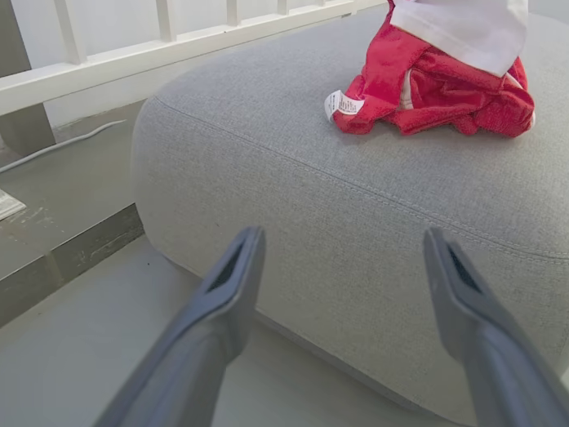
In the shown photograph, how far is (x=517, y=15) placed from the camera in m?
0.320

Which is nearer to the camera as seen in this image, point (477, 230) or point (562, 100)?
point (477, 230)

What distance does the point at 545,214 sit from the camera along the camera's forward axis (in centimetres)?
30.9

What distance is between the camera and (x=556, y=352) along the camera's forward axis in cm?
31.4

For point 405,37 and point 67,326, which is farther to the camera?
point 67,326

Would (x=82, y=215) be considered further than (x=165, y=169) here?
Yes

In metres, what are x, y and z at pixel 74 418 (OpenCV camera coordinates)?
(-0.244, 0.240, 0.484)

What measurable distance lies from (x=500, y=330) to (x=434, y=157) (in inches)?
12.18

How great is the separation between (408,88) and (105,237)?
52.5 cm

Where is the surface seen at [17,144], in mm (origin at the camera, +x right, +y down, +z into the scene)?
(-507, -131, 811)

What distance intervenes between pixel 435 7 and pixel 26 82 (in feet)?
1.860

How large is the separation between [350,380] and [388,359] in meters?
0.167

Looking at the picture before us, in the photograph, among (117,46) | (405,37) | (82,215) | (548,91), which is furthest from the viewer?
(117,46)

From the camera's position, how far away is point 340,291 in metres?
0.380

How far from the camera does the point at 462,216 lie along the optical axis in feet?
1.043

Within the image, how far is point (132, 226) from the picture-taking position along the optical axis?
0.704 m

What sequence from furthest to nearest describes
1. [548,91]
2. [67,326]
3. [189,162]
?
1. [67,326]
2. [548,91]
3. [189,162]

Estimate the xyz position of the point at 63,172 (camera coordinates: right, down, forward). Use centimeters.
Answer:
(-38.5, -7.1, 74.1)

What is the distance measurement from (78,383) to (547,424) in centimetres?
57.9

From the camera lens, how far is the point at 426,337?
13.65 inches

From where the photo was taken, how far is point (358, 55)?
1.650 feet

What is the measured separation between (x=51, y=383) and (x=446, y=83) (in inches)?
22.63

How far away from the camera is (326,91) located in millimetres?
433
